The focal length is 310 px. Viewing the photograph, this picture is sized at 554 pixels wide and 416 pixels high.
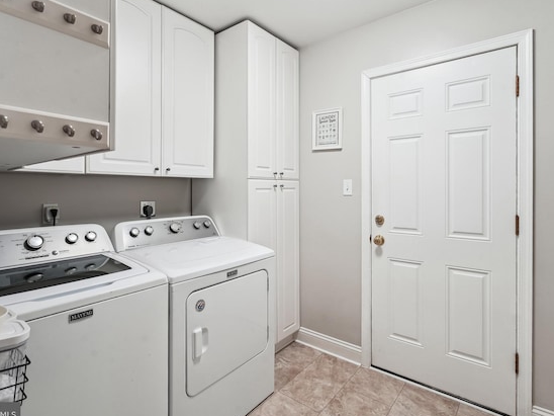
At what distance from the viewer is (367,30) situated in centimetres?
219

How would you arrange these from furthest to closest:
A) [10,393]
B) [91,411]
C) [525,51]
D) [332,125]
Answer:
[332,125] → [525,51] → [91,411] → [10,393]

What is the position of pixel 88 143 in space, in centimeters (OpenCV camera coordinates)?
(-43, -15, 70)

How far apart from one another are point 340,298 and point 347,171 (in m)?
0.97

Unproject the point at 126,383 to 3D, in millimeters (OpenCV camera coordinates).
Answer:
(-600, 699, 1223)

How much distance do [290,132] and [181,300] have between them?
1601 mm

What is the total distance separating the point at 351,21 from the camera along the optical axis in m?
2.18

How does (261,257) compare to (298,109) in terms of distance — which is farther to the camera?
(298,109)

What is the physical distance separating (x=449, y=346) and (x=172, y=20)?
2.71 m

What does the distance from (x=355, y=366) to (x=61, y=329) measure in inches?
75.9

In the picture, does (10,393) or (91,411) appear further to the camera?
(91,411)

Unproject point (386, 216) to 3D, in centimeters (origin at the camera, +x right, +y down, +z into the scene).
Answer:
(76, 6, 215)

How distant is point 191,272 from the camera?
4.69 ft

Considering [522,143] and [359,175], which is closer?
[522,143]

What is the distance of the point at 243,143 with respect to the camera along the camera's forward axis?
2122 millimetres

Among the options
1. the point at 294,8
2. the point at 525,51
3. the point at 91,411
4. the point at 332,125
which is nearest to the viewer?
the point at 91,411

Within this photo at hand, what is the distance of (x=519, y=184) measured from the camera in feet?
5.55

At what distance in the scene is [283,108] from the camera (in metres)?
2.41

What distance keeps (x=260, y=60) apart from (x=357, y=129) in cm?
85

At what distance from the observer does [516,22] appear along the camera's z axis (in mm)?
1686

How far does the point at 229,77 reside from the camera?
2199 mm

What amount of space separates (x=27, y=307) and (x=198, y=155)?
4.61 feet

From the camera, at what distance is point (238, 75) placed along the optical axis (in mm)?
2149
